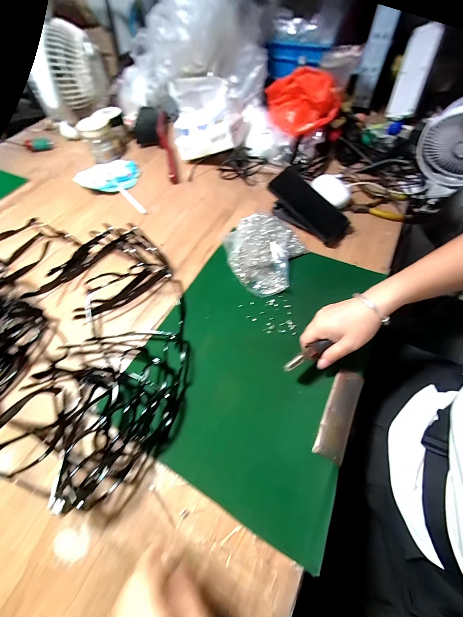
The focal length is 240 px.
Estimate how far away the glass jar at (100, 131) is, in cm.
71.0
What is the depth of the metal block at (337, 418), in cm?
32.5
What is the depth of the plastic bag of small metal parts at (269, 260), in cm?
46.0
